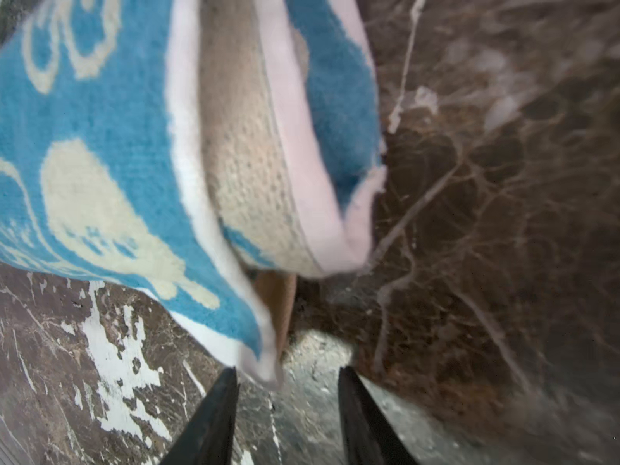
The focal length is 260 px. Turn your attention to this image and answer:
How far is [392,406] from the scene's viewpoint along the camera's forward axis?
0.329 ft

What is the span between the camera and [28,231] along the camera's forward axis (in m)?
0.089

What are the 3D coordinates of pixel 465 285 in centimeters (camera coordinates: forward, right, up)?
(8.4, 4.7, -1.5)

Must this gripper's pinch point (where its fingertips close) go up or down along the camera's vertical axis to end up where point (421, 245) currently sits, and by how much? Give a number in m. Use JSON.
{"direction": "up", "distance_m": 0.047}

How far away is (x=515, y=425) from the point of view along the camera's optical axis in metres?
0.085

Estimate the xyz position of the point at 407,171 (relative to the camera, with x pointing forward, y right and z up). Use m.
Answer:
(0.085, 0.030, 0.018)

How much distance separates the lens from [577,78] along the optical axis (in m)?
0.068

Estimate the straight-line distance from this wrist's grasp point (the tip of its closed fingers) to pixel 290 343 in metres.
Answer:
0.021

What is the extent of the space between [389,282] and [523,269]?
3.6cm

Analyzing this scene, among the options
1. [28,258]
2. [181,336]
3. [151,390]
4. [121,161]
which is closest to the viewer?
[121,161]

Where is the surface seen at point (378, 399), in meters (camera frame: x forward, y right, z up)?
(0.102, 0.025, -0.060)

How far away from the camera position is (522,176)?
0.246 ft

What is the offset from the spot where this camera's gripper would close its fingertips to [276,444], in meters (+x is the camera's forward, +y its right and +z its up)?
(0.034, -0.007, -0.048)

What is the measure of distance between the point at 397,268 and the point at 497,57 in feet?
0.199

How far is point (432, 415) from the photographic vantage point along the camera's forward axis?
0.095 meters

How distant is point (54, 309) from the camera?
218 millimetres

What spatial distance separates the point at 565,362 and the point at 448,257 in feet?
0.126

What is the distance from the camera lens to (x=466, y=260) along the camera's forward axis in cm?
8.3

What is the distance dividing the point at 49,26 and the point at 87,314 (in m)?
0.204

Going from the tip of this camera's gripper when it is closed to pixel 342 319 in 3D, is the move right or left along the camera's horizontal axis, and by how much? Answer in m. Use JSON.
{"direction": "right", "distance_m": 0.022}

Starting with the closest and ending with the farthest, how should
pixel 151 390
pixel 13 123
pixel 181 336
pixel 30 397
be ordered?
pixel 13 123 < pixel 181 336 < pixel 151 390 < pixel 30 397

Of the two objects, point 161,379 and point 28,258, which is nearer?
point 28,258

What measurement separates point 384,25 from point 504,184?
56mm

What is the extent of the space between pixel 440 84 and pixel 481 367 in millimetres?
81

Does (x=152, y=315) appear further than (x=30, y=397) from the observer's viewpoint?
No

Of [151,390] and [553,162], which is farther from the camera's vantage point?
[151,390]

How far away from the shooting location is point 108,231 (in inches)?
2.49
